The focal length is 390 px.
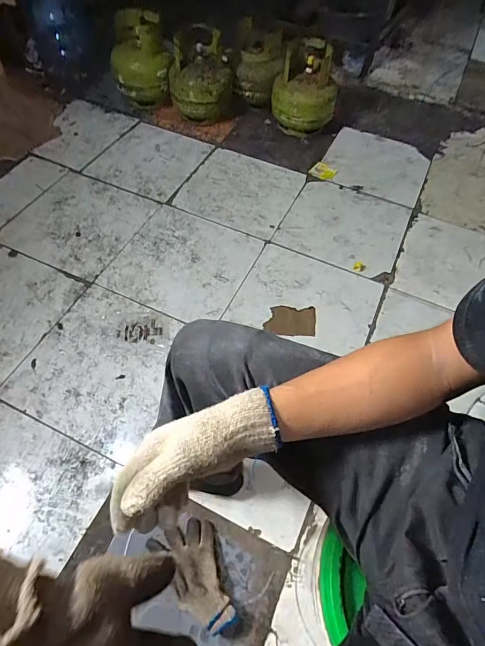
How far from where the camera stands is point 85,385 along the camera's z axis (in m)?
0.994

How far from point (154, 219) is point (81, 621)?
1230 millimetres

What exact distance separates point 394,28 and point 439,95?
32.6 cm

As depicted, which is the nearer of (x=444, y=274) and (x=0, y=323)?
(x=0, y=323)

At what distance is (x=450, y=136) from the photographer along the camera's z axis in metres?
1.567

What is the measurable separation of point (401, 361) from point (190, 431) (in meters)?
0.224

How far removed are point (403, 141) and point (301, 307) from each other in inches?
35.96

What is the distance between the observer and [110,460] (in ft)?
2.940

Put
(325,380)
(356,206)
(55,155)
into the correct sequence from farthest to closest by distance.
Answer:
(55,155), (356,206), (325,380)

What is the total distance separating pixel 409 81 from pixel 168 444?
1838 mm

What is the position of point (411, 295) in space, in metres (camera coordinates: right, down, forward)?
(0.510, -0.082, 1.181)

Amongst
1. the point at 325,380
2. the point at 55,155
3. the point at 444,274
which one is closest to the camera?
the point at 325,380

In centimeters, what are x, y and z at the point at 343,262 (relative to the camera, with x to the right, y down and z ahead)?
(32.0, -19.1, 123.2)

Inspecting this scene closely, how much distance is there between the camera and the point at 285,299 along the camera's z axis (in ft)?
3.770

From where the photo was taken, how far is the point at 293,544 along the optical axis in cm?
81.7

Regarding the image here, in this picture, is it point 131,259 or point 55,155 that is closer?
point 131,259

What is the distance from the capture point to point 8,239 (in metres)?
1.264

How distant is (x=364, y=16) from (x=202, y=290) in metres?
1.506

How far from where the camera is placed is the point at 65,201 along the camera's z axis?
1372mm

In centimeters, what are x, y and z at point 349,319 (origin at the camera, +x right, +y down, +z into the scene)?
(30.6, -1.0, 111.7)

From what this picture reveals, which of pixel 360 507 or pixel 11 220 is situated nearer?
pixel 360 507

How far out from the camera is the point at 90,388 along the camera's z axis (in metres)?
0.989

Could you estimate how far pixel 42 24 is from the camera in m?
1.885
